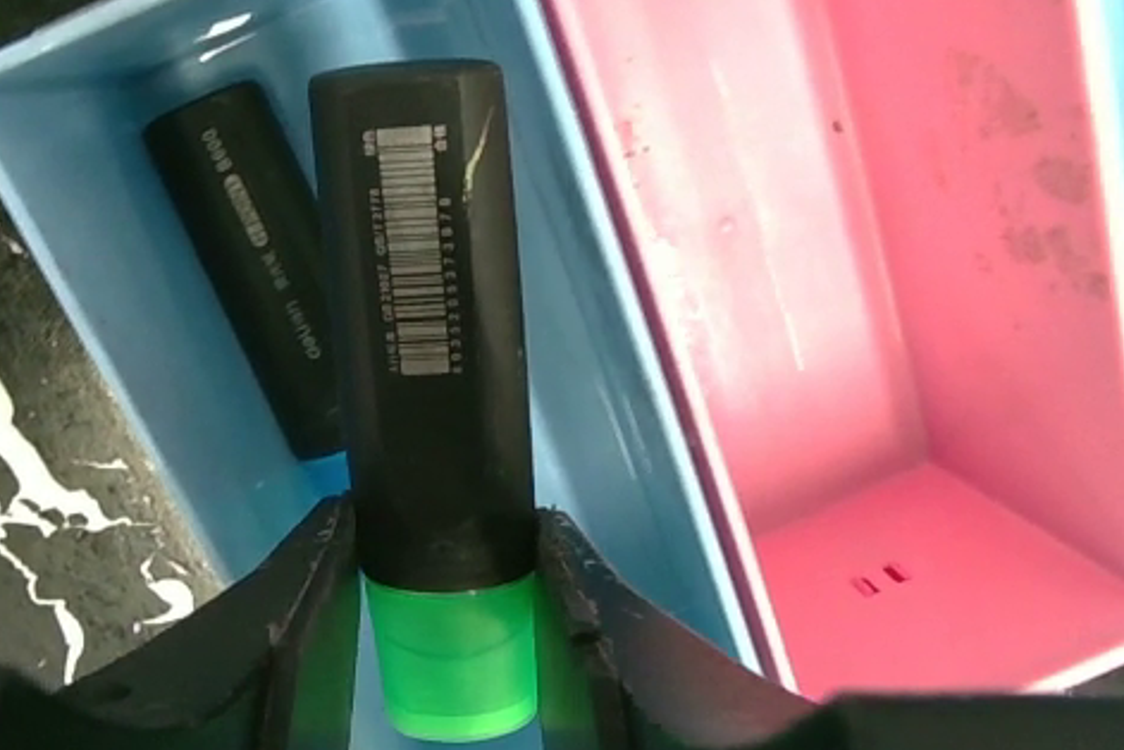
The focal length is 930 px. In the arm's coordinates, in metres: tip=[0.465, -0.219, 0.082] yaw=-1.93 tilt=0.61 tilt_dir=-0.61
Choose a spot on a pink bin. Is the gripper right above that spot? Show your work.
Pink bin: at (819, 20)
Where the gripper would land: (452, 518)
Offset right in the image ≈ 0.088 m
Offset up in the image ≈ 0.084 m
Image right, in the arm's axes = (cos(yaw), sin(yaw)) = (cos(-1.93), sin(-1.93)) = (-0.352, -0.936)
Image up, in the arm's axes = (-sin(yaw), cos(yaw)) = (0.936, -0.352)
Move = offset right · image right + offset up · image up = 0.088 · (-0.352, -0.936) + 0.084 · (0.936, -0.352) = (0.048, -0.112) m
Goal = tip + move = (0.465, -0.219) + (0.048, -0.112) = (0.513, -0.331) m
Length of the move = √(0.048² + (-0.112)²) = 0.122 m
Lined up (within 0.02 m)? 0.122 ≥ 0.02, so no
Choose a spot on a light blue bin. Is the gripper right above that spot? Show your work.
Light blue bin: at (361, 1)
Where the gripper would land: (452, 518)
Offset right in the image ≈ -0.009 m
Offset up in the image ≈ 0.084 m
Image right, in the arm's axes = (cos(yaw), sin(yaw)) = (cos(-1.93), sin(-1.93)) = (-0.352, -0.936)
Image up, in the arm's axes = (-sin(yaw), cos(yaw)) = (0.936, -0.352)
Move = offset right · image right + offset up · image up = -0.009 · (-0.352, -0.936) + 0.084 · (0.936, -0.352) = (0.082, -0.021) m
Goal = tip + move = (0.465, -0.219) + (0.082, -0.021) = (0.547, -0.240) m
Length of the move = √(0.082² + (-0.021)²) = 0.085 m
Lined up (within 0.02 m)? 0.085 ≥ 0.02, so no
